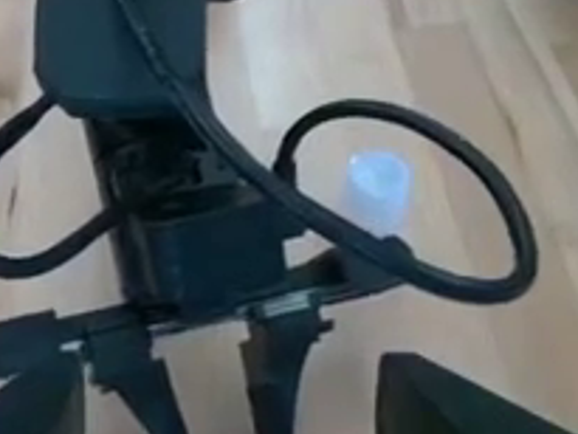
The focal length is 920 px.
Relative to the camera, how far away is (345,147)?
1.760 feet

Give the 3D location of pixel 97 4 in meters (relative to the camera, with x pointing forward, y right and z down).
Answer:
(0.303, -0.065, -0.072)

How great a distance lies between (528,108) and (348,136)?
11.0cm

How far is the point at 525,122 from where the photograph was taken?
1.831ft

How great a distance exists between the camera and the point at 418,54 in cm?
59.2

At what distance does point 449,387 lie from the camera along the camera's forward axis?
0.097 meters

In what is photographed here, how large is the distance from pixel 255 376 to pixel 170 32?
0.152 metres

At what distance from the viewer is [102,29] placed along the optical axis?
11.87 inches

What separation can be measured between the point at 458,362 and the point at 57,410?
0.384 metres

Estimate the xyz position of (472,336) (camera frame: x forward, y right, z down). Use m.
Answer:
(0.462, 0.087, 0.059)

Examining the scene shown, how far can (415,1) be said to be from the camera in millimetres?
627

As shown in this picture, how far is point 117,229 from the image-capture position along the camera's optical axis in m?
0.352

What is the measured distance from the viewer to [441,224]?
0.505 m

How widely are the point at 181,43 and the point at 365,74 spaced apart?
0.935 ft

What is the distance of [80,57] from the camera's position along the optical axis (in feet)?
0.979

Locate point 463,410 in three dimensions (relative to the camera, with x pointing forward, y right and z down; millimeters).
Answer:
(91, 16, 19)
